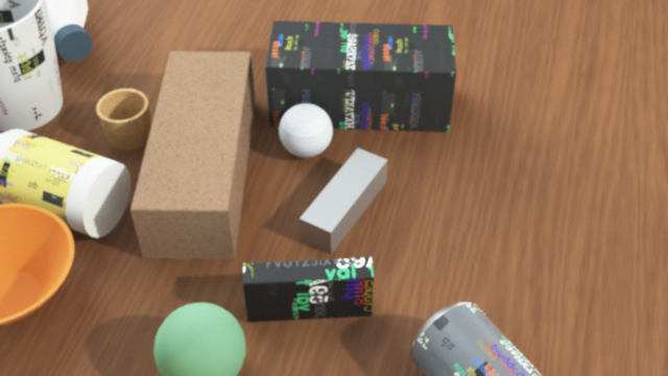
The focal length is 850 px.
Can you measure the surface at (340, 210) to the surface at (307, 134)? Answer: Approximately 8 centimetres.
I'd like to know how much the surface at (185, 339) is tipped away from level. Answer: Approximately 24°.
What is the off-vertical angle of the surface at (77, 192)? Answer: Approximately 51°.
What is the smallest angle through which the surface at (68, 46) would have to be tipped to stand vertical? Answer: Approximately 0°.
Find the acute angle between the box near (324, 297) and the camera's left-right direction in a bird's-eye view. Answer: Approximately 3°.
